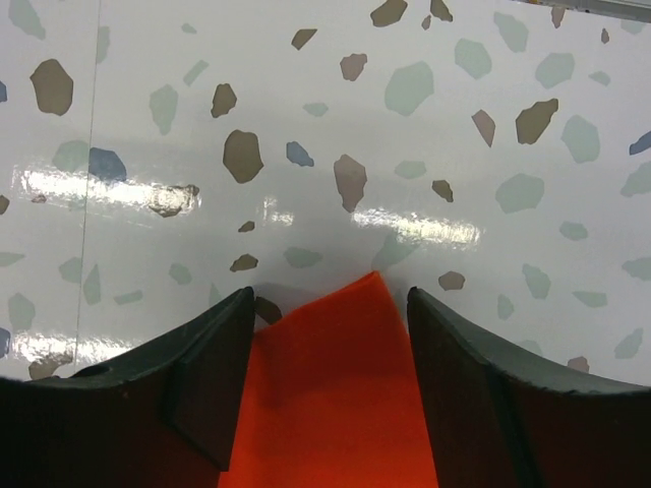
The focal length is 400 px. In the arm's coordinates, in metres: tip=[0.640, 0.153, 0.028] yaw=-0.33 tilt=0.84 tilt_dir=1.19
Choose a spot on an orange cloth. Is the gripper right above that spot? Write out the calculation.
Orange cloth: at (331, 414)
Where the gripper would land: (329, 296)
Gap right in the picture ≈ 0.001 m
Gap up in the picture ≈ -0.046 m
Picture right, in the arm's axes = (cos(yaw), sin(yaw)) = (cos(-0.33), sin(-0.33)) = (0.946, -0.324)
Picture up, in the arm's axes = (-sin(yaw), cos(yaw)) = (0.324, 0.946)
Move = gap right · picture right + gap up · picture up = 0.001 · (0.946, -0.324) + (-0.046) · (0.324, 0.946) = (-0.014, -0.044) m
Target = tip + move = (0.640, 0.153) + (-0.014, -0.044) = (0.626, 0.109) m
Distance to move = √((-0.014)² + (-0.044)²) = 0.046 m
Lined up (within 0.02 m)? 0.046 ≥ 0.02, so no
